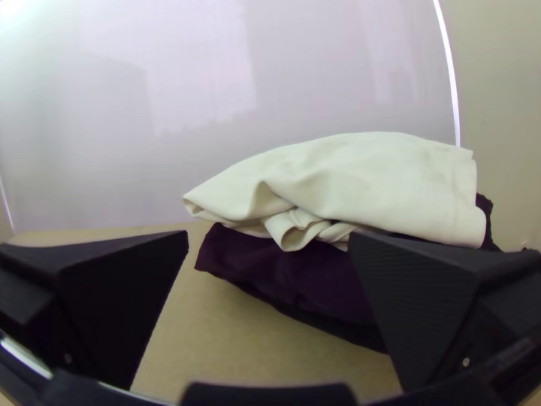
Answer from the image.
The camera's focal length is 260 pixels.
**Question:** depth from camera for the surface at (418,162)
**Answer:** 187 mm or so.

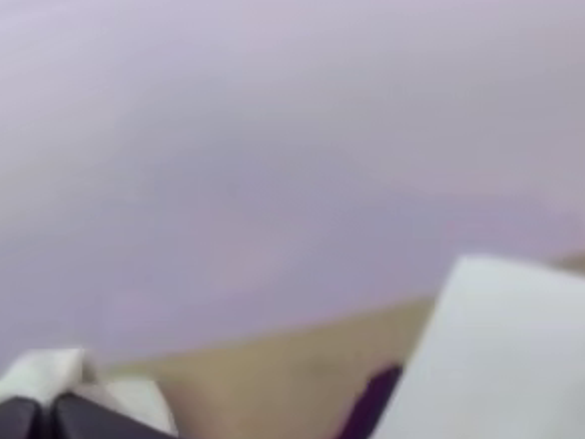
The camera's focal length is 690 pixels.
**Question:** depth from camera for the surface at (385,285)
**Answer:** 668 mm or so.

